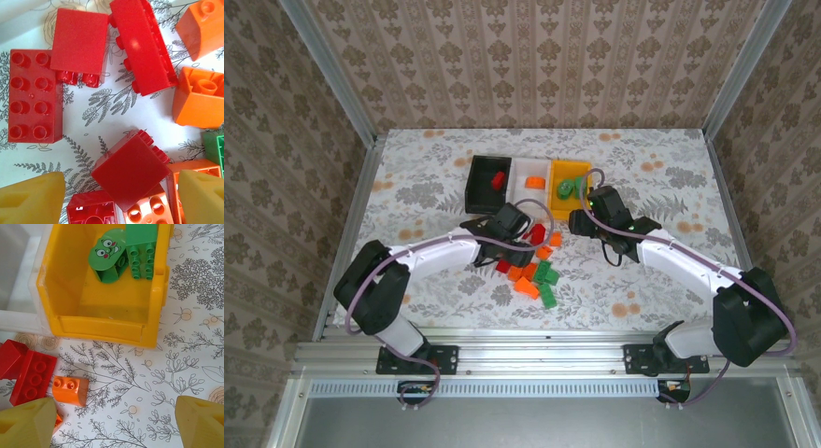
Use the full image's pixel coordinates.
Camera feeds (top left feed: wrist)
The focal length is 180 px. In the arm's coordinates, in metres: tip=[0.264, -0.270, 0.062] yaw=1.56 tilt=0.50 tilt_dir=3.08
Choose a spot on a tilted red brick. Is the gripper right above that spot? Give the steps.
Tilted red brick: at (130, 169)
Where the gripper would land: (120, 171)
Error right in the picture ≈ 0.006 m
Error up in the picture ≈ 0.001 m
Picture right, in the arm's axes = (cos(yaw), sin(yaw)) = (cos(1.56), sin(1.56)) = (0.011, 1.000)
Picture up, in the arm's axes = (-sin(yaw), cos(yaw)) = (-1.000, 0.011)
Move = error right * picture right + error up * picture up = 0.006 * (0.011, 1.000) + 0.001 * (-1.000, 0.011) = (-0.001, 0.006) m
Target = tip + move = (0.264, -0.270) + (-0.001, 0.006) = (0.263, -0.264) m
Length of the move = sqrt((-0.001)^2 + 0.006^2) = 0.006 m
Lined up (within 0.02 m)? 0.006 < 0.02, so yes
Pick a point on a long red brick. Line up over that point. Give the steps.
Long red brick: at (32, 95)
Where the gripper would land: (120, 171)
Error right in the picture ≈ -0.058 m
Error up in the picture ≈ 0.047 m
Picture right, in the arm's axes = (cos(yaw), sin(yaw)) = (cos(1.56), sin(1.56)) = (0.011, 1.000)
Picture up, in the arm's axes = (-sin(yaw), cos(yaw)) = (-1.000, 0.011)
Move = error right * picture right + error up * picture up = -0.058 * (0.011, 1.000) + 0.047 * (-1.000, 0.011) = (-0.048, -0.057) m
Target = tip + move = (0.264, -0.270) + (-0.048, -0.057) = (0.216, -0.327) m
Length of the move = sqrt((-0.048)^2 + (-0.057)^2) = 0.075 m
Lined up before moving (within 0.02 m)? 0.075 >= 0.02, so no
